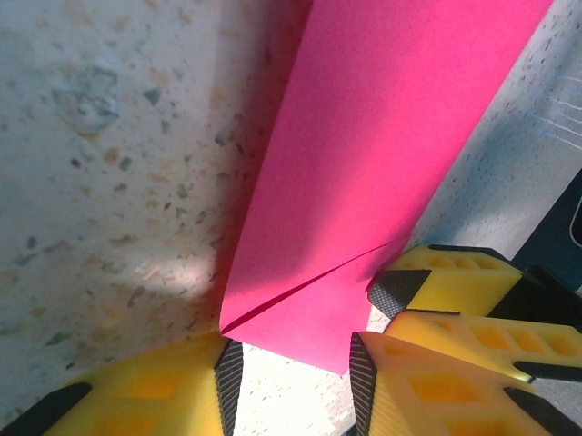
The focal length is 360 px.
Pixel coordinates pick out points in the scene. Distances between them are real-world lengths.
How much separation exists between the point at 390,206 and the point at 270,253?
5.0 centimetres

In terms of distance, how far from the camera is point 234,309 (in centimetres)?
8.6

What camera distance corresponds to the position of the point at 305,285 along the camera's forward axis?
10.5 centimetres

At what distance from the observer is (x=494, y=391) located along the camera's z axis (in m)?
0.061

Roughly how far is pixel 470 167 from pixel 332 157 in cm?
10.8

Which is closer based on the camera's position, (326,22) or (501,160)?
(326,22)

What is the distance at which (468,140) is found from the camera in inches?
5.41

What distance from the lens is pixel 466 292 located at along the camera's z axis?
0.150 meters

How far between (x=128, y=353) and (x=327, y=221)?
0.180ft

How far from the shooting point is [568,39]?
5.95 inches

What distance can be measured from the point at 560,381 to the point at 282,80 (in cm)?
11.0

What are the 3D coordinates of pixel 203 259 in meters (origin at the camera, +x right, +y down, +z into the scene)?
(-0.018, 0.009, 0.073)

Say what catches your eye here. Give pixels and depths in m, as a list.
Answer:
- paper (364, 163): 0.089 m

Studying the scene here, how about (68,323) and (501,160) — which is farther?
(501,160)

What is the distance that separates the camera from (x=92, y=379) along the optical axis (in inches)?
2.57

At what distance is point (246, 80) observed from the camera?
0.185 ft

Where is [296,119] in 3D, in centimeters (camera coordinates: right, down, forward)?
(0.1, -1.8, 6.6)

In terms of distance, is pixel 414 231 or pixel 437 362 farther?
pixel 414 231
